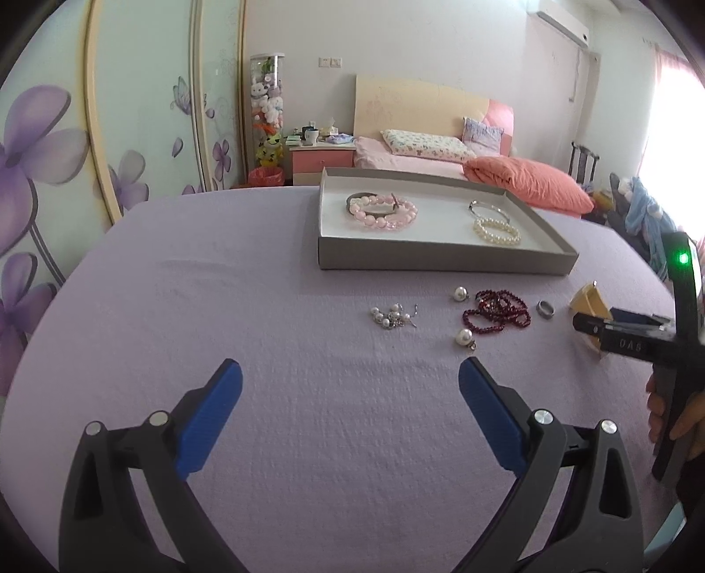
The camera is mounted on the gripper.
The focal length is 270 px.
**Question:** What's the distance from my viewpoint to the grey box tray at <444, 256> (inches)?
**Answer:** 9.6 inches.

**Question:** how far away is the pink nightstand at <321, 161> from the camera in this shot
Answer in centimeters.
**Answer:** 176.8 centimeters.

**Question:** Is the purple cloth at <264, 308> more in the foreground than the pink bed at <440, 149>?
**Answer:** Yes.

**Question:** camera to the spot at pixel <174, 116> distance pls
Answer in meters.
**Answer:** 0.806 meters.

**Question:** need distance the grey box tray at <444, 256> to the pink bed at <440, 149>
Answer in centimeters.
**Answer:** 174.9 centimeters.

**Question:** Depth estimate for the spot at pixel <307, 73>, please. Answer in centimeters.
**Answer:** 157.3 centimeters.

